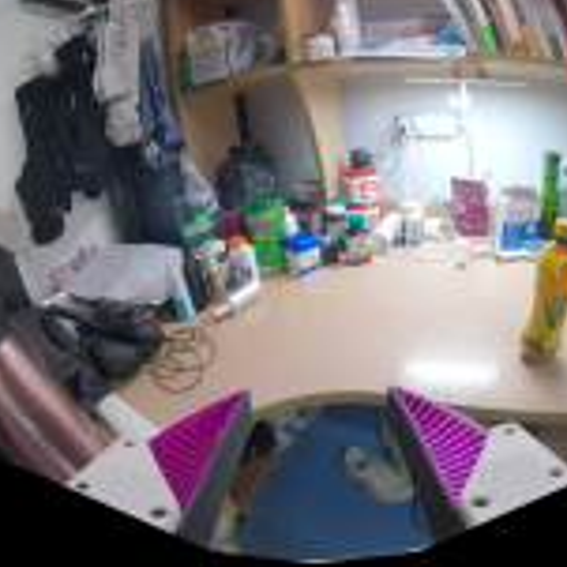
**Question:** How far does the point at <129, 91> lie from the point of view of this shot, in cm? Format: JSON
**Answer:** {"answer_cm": 58.4}

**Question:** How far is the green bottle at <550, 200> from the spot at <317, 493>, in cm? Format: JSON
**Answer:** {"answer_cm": 115.2}

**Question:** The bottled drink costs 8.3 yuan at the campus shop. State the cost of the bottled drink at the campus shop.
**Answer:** The bottled drink costs 8.3 yuan.

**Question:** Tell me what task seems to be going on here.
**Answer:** Possibly picking up an item from a desk.

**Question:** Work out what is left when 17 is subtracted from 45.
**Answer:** Subtracting 17 from 45 leaves 28.

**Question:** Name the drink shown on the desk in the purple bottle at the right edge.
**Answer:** The bottle is yellow, not purple; perhaps lemon tea.

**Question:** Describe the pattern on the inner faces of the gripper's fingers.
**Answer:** Parallel ridges or stripes.

